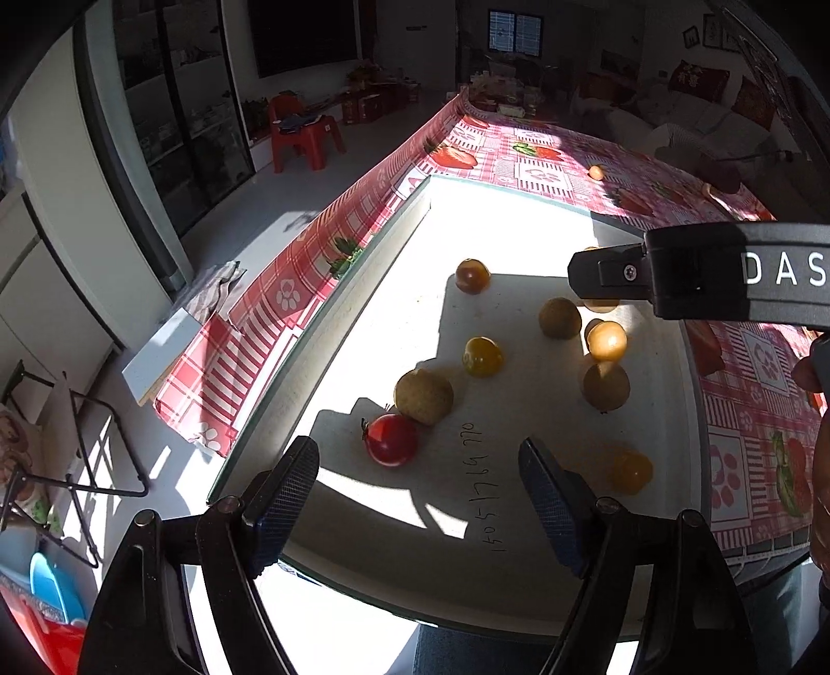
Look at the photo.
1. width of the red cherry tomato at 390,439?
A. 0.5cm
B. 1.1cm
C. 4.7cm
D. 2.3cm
D
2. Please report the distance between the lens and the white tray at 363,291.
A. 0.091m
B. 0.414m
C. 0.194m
C
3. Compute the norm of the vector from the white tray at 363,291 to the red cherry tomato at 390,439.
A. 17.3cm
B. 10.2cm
B
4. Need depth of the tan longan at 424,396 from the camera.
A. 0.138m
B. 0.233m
A
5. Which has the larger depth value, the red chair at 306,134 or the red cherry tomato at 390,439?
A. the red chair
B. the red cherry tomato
A
